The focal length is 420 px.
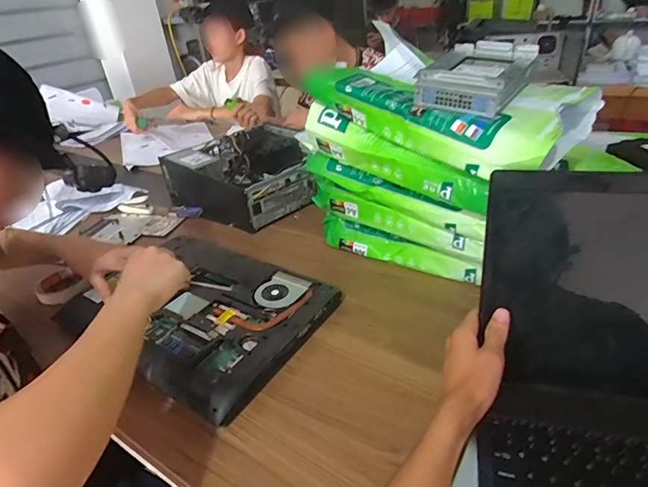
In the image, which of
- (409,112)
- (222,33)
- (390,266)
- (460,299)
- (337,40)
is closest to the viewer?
(409,112)

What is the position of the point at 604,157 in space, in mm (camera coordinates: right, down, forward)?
(502, -153, 745)

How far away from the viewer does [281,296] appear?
2.099ft

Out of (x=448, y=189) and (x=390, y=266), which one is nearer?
(x=448, y=189)

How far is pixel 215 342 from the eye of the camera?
56.4 centimetres

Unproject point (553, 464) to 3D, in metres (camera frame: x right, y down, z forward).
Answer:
(0.215, 0.206, 0.389)

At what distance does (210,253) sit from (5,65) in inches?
14.73

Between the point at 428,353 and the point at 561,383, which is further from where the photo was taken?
the point at 428,353

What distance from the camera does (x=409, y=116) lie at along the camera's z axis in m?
0.564

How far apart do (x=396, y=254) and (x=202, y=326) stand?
0.342 meters

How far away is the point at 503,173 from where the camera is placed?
0.469 meters

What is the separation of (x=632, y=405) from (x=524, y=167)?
10.75 inches

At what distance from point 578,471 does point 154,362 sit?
0.482 m

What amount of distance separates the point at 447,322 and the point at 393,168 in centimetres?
24.0

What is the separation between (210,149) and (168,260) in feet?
2.499

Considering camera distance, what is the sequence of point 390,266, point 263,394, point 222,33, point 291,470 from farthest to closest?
point 222,33, point 390,266, point 263,394, point 291,470

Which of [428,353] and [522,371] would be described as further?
[428,353]

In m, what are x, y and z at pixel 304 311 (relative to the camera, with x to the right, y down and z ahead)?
(-0.028, 0.097, 0.591)

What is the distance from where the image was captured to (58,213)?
100.1 centimetres

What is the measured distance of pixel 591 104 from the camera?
0.605m

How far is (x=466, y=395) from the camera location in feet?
1.389

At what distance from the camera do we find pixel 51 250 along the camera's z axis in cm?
65.5

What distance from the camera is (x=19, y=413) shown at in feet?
0.935
